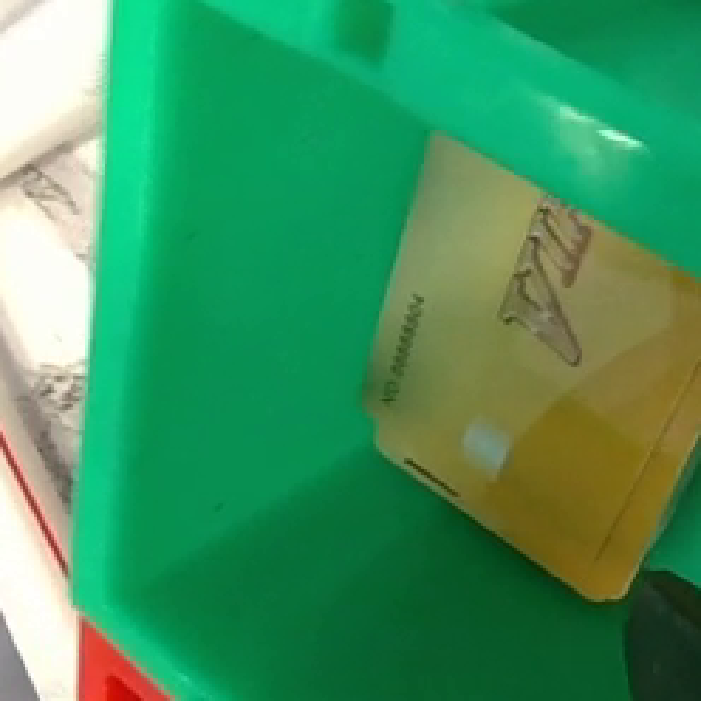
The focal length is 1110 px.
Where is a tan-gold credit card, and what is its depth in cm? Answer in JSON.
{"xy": [549, 374], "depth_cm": 17.8}
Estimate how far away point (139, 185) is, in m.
0.134
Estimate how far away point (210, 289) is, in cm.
15.3
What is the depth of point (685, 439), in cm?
16.8
